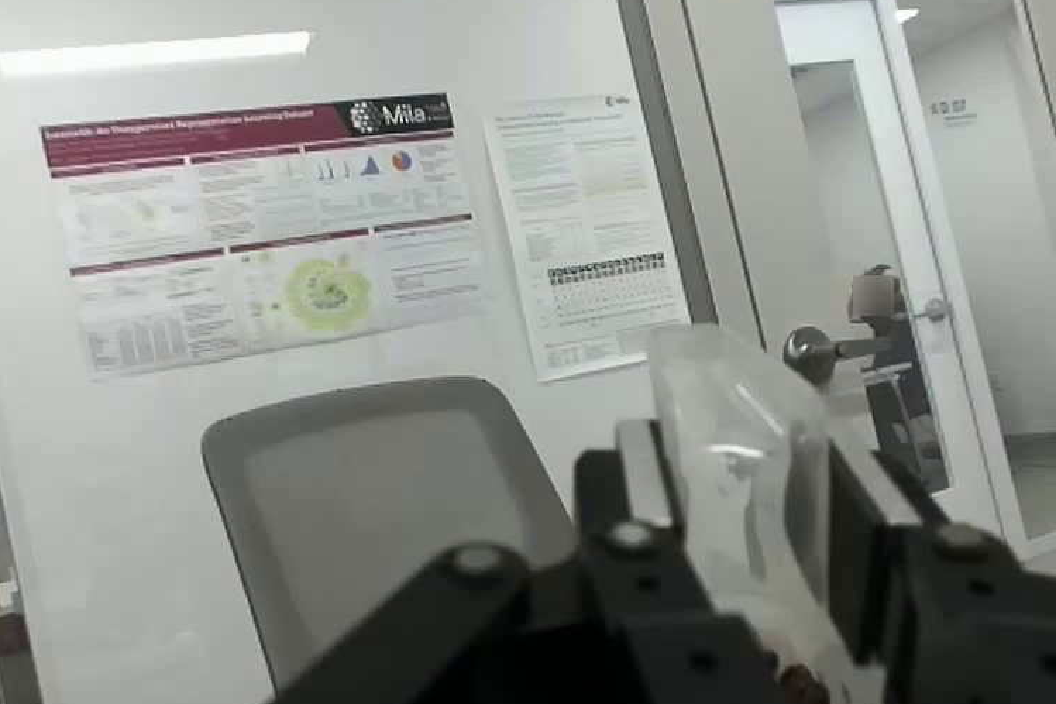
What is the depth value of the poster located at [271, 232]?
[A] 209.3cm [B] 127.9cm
A
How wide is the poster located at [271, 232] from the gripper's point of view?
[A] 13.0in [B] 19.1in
B
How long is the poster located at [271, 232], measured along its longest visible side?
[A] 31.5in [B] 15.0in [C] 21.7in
A
